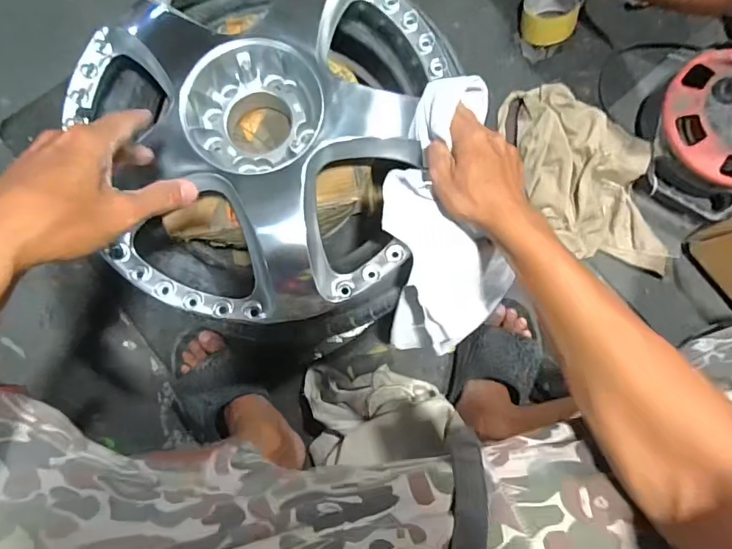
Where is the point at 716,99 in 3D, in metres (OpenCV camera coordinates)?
(0.494, -0.249, 0.715)

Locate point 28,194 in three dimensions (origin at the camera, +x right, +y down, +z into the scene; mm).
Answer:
(-178, -42, 234)

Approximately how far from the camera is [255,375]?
66.5cm

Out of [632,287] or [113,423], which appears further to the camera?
[632,287]

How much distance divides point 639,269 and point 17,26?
43.79 inches

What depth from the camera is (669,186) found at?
0.775 metres

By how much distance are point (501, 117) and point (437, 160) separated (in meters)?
0.407

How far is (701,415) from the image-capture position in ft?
1.036

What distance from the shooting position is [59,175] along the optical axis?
0.808ft

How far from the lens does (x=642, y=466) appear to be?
1.080 feet

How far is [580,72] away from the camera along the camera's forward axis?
32.21 inches

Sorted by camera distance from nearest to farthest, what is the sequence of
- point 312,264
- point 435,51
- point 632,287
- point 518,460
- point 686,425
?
1. point 686,425
2. point 518,460
3. point 312,264
4. point 435,51
5. point 632,287

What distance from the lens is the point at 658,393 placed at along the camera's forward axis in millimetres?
327

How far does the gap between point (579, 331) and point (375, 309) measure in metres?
0.279

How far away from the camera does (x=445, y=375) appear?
73.8 centimetres

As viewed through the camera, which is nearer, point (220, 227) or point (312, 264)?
point (312, 264)

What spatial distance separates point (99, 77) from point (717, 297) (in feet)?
3.005

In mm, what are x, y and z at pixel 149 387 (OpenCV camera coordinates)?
(-335, 172, 704)

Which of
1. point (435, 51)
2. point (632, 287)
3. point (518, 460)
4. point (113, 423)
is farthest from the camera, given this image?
point (632, 287)

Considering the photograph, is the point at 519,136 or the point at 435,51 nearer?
the point at 435,51

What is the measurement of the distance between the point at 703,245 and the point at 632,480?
549mm

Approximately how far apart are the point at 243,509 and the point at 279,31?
45.1cm

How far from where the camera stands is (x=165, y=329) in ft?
2.414
